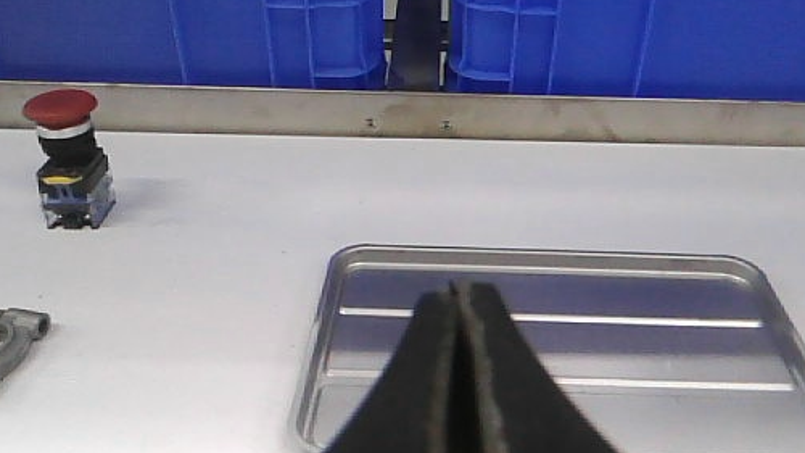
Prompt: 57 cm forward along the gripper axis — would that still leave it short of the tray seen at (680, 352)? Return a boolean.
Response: False

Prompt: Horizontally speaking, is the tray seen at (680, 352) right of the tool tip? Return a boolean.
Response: True

